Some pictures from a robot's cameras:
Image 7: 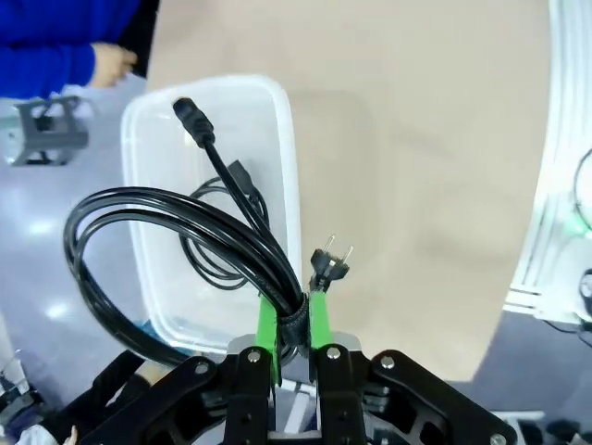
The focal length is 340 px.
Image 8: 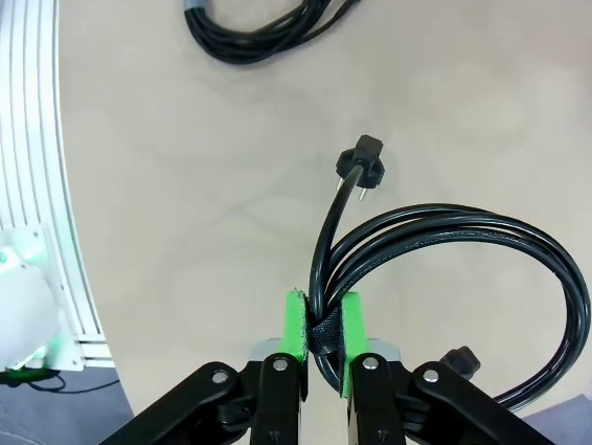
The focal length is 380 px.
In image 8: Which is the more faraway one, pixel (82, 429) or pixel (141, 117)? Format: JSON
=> {"estimate": "pixel (82, 429)"}
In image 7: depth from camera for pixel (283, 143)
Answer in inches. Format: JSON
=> {"estimate_in": 13.1}
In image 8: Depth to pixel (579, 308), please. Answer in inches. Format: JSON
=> {"estimate_in": 5.4}
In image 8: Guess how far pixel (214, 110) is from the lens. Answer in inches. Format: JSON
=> {"estimate_in": 12.1}
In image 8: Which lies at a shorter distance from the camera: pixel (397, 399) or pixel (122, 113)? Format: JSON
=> {"estimate": "pixel (397, 399)"}
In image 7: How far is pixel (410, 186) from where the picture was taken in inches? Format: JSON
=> {"estimate_in": 16.5}
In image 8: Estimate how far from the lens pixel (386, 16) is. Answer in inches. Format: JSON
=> {"estimate_in": 11.4}
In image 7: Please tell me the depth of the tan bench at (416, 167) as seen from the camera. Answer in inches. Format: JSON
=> {"estimate_in": 16.2}
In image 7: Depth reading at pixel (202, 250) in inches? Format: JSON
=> {"estimate_in": 19.4}
